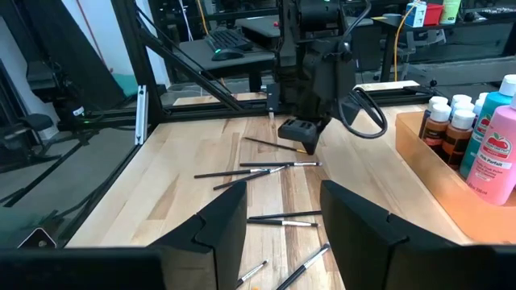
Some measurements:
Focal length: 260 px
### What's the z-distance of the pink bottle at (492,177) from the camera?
34.6 cm

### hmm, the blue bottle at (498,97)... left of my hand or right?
right

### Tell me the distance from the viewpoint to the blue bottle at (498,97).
35.1 cm

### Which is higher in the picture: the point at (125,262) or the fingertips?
the fingertips

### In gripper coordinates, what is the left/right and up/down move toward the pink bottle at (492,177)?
right by 29.6 cm, down by 10.8 cm

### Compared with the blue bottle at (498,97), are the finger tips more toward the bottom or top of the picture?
bottom

